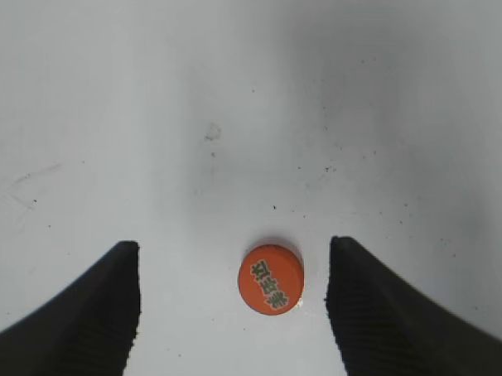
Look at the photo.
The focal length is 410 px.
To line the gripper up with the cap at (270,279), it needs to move 1.7 cm right.
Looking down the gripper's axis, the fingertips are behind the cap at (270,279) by 5.2 cm.
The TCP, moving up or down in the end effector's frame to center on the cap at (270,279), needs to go 4.5 cm down.
